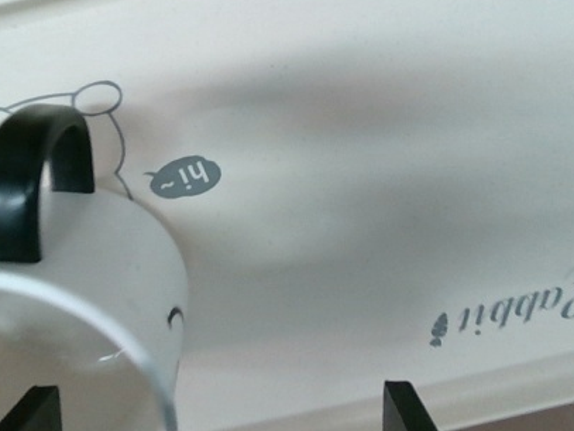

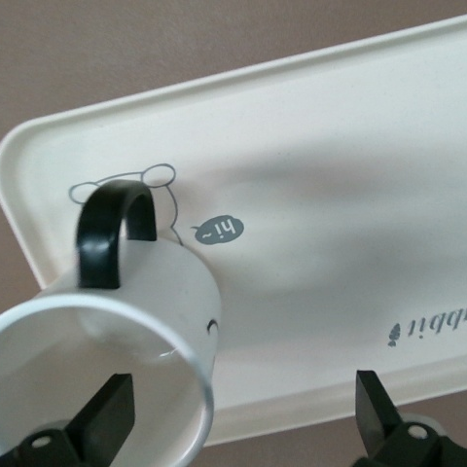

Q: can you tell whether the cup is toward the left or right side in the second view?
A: Left.
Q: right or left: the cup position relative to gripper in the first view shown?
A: Left.
